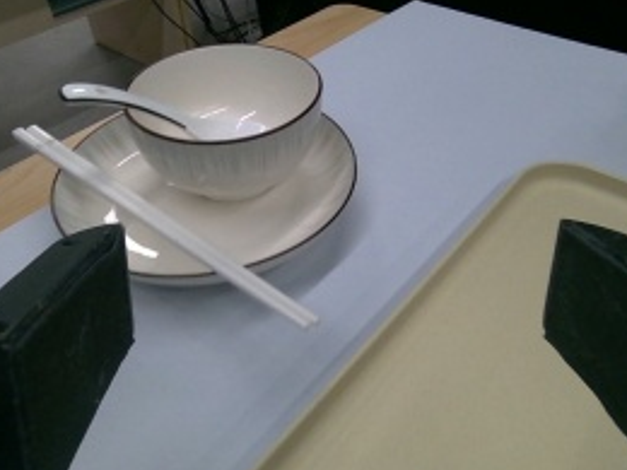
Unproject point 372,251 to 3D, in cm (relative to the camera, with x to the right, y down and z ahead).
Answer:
(3.3, 0.9, 29.7)

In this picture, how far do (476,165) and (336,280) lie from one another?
0.453ft

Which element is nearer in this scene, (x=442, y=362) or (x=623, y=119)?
(x=442, y=362)

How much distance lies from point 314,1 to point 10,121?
38.46 inches

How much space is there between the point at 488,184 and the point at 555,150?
6.4 cm

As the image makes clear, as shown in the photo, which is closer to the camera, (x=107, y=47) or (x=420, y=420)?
(x=420, y=420)

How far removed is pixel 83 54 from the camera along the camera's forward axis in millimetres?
1822

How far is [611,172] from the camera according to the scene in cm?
32.6

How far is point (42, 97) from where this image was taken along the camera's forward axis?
1.603m

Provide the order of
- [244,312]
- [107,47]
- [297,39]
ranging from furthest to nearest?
[107,47] → [297,39] → [244,312]

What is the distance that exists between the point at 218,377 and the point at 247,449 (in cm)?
3.7

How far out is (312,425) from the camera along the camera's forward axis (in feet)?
0.708

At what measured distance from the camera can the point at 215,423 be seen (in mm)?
225

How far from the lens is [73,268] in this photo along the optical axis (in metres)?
0.077

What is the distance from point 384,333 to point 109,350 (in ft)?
0.560

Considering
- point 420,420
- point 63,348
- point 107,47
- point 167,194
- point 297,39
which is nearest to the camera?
point 63,348

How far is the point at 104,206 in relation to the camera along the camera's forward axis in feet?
1.010

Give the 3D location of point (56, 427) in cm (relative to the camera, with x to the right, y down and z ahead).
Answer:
(-3.6, 2.7, 7.2)

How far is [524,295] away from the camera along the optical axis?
0.891ft

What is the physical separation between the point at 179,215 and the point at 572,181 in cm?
24.3

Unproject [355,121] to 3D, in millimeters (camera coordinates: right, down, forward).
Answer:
(31, -85, 393)

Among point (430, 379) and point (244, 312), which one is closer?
point (430, 379)

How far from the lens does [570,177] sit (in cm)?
33.3
